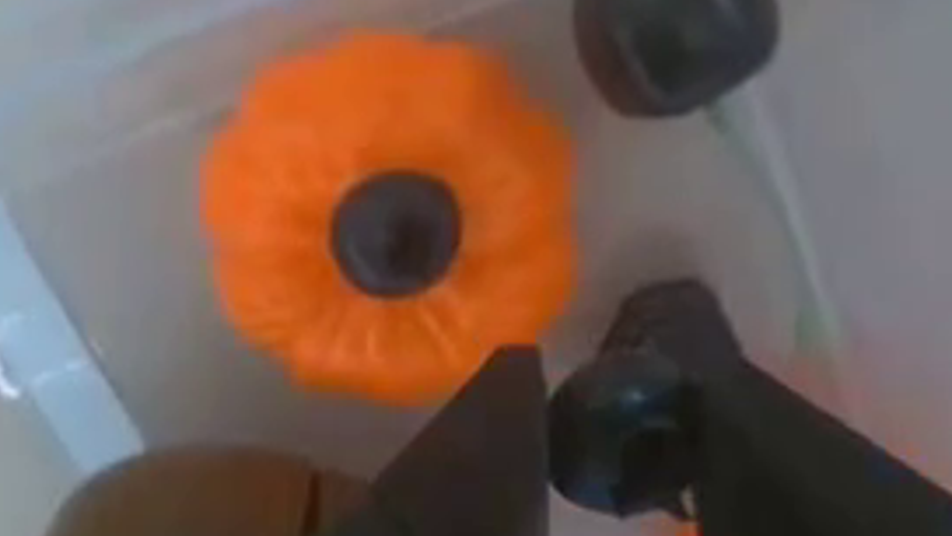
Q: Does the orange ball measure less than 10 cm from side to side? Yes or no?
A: yes
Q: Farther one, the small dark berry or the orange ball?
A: the orange ball
